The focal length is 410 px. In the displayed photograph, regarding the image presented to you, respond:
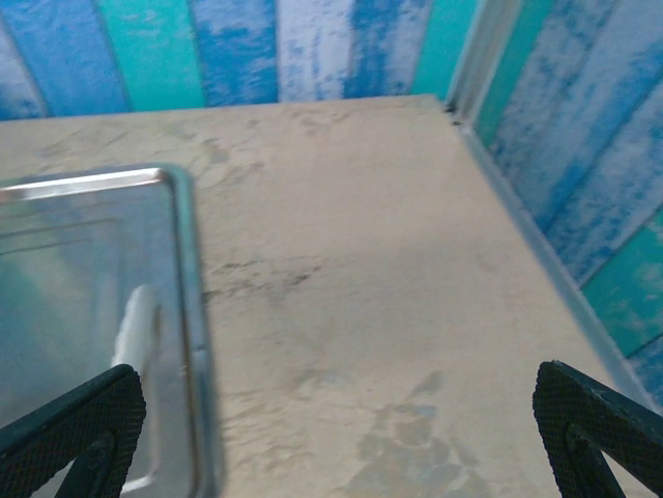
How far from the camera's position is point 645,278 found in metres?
0.36

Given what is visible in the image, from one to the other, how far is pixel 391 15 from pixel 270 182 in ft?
0.85

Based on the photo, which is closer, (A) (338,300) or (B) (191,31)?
(A) (338,300)

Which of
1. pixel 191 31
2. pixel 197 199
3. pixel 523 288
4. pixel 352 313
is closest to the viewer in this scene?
pixel 352 313

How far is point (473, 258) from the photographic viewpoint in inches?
15.94

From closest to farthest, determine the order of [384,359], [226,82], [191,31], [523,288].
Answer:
1. [384,359]
2. [523,288]
3. [191,31]
4. [226,82]

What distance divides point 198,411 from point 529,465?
24.5cm

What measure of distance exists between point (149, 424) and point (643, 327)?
426 mm

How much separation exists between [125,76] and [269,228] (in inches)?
10.78

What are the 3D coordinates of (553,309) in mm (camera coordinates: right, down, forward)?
(208, 59, 377)

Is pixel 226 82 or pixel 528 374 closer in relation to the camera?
pixel 528 374

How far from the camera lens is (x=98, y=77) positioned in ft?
1.57

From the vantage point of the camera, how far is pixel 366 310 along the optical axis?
1.181ft

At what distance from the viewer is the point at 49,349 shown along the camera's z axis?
1.035ft

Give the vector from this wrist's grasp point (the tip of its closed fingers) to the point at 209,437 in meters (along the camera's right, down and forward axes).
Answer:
(-0.087, 0.101, 0.187)

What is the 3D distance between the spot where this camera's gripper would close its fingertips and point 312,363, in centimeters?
24.0

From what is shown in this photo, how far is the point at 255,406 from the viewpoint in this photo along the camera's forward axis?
303 mm

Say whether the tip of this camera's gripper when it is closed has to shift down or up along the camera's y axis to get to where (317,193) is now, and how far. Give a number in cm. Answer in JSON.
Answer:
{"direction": "up", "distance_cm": 9.0}

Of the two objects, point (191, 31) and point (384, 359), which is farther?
point (191, 31)

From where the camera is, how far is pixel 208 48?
480 mm

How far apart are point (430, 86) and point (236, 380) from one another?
1.578ft

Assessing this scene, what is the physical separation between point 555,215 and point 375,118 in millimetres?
249

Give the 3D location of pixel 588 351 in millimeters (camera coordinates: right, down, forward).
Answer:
(226, 92, 353)

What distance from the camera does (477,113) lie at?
0.59m

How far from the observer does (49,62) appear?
0.45 m

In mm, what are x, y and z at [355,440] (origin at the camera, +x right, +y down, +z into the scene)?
(18, 141, 295)

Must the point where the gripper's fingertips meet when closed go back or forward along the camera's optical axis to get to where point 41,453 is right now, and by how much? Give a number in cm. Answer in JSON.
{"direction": "back", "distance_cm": 3.0}
